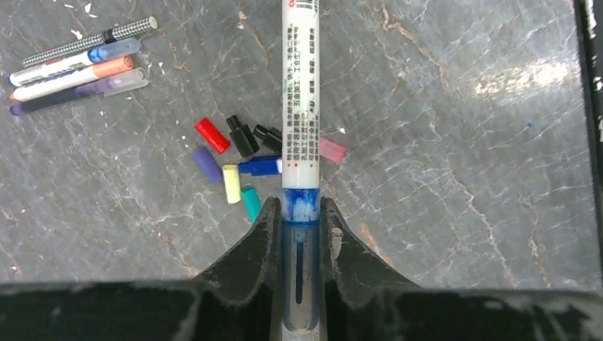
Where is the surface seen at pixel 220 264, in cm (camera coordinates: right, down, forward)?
(-1.8, 2.0, 8.9)

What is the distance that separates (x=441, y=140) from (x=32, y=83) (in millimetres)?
338

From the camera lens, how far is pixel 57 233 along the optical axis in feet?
1.32

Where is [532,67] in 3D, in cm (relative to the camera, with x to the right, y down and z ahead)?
(15.1, -6.7, 25.3)

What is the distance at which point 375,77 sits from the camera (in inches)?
10.98

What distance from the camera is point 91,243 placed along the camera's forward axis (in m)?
0.40

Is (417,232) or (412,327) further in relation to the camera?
(417,232)

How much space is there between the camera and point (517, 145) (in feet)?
0.90

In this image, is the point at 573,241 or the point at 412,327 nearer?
the point at 412,327

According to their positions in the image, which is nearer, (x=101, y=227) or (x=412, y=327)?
(x=412, y=327)

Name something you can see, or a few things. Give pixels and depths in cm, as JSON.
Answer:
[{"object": "white pen", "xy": [298, 72], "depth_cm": 11.4}]

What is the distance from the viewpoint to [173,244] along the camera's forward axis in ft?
1.23

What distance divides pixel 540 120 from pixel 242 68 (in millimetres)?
213

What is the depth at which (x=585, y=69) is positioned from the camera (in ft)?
0.81

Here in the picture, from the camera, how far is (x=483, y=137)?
27.7 cm

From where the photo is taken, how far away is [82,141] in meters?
0.36

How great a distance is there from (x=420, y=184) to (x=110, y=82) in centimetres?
25.8

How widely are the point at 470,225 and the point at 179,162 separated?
0.24m
